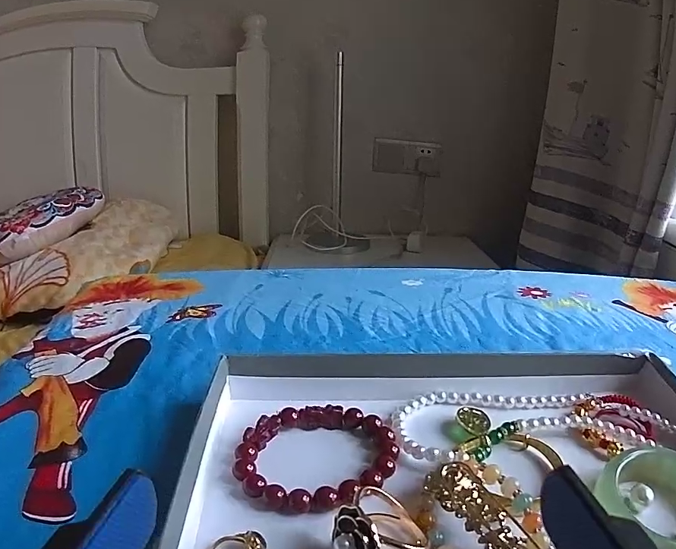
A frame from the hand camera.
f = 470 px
In this picture, how far from the camera is the spot at (261,76) in mm? No need to be exact. -> about 1026 mm
Which of these is closer to the viewer: the spot at (383,486) or the spot at (629,146)? -> the spot at (383,486)
Could you check which is nearer to the camera, the spot at (19,175) or the spot at (11,500)? -> the spot at (11,500)
I'm checking: the spot at (190,215) further than 580 mm from the camera? Yes or no? -> yes
I'm checking: the spot at (216,150) further than 700 mm from the camera? Yes or no? -> yes
